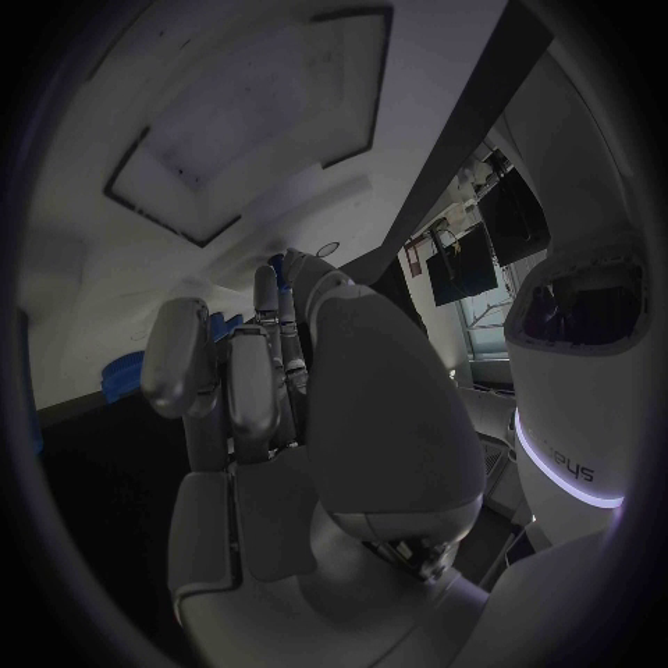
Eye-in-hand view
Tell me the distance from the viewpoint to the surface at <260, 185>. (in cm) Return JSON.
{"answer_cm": 5.1}
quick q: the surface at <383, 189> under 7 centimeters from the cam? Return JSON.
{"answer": false}
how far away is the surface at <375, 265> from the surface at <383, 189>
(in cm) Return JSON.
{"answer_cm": 27.3}
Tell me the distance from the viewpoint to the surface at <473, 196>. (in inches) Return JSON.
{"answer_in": 34.7}
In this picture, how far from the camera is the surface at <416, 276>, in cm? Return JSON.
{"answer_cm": 287.6}
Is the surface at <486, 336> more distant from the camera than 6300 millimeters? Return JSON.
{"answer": false}
